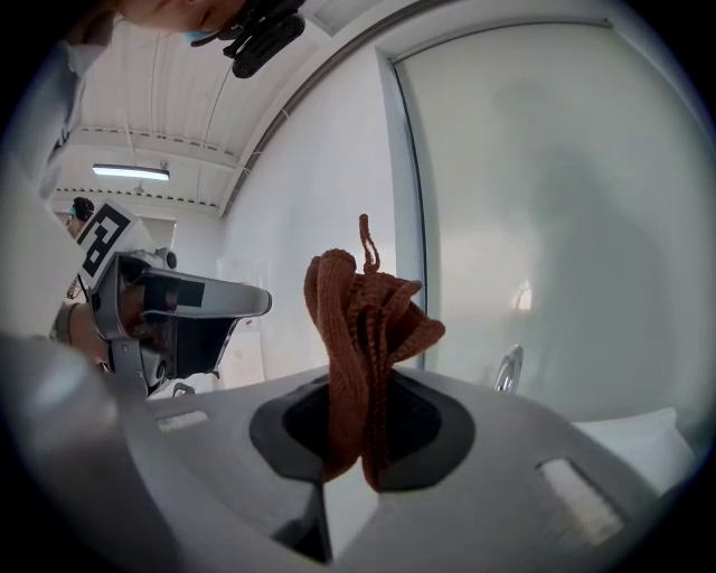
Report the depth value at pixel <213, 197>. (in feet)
Looks like 8.2 ft.

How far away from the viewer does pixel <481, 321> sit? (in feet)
1.4 ft or so.

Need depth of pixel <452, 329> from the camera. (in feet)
Close to 1.5 ft.

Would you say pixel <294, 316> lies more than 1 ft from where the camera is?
Yes

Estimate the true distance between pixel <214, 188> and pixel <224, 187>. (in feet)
Around 0.7 ft, point to point.

